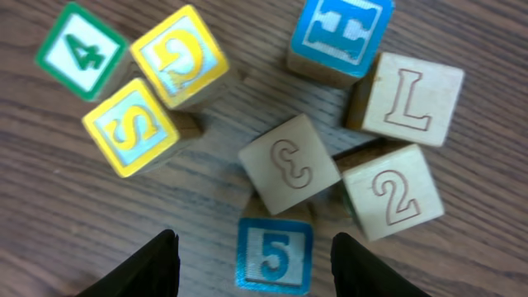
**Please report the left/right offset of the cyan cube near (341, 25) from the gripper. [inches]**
right: 1.1

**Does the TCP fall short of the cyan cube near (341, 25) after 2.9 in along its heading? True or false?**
False.

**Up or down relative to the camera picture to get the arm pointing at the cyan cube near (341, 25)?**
up

